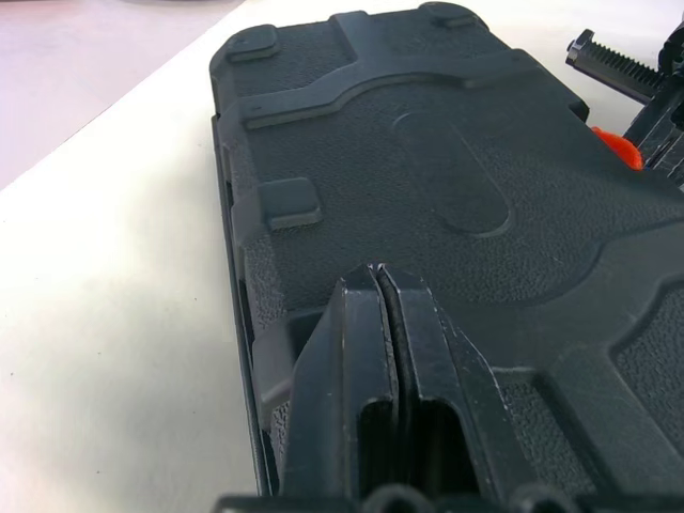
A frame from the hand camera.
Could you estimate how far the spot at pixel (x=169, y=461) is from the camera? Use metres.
I'd estimate 0.141 m.
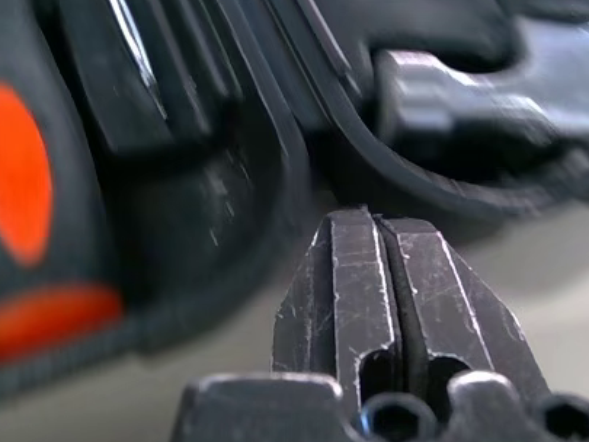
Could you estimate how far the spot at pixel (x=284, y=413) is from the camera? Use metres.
I'd estimate 0.053 m.
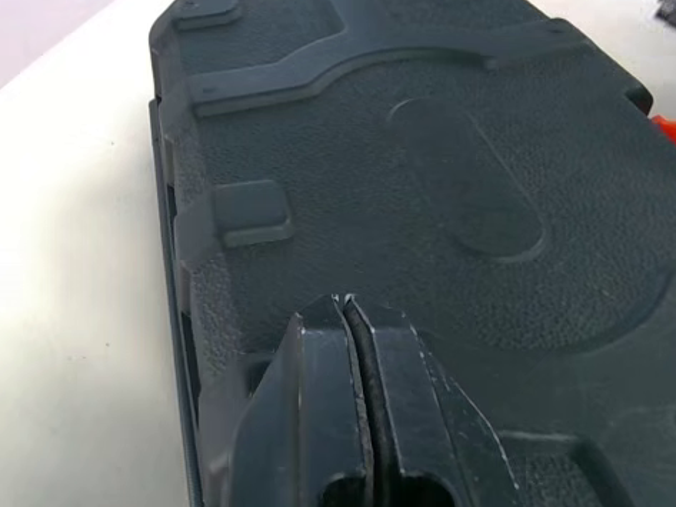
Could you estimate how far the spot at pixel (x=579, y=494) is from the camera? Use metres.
I'd estimate 0.086 m.
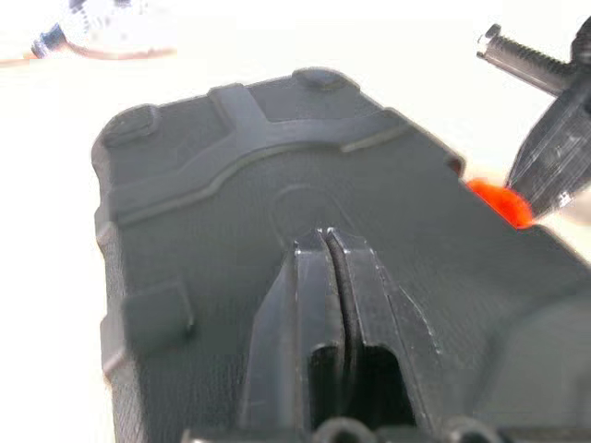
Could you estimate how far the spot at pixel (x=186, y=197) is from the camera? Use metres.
I'd estimate 0.128 m.
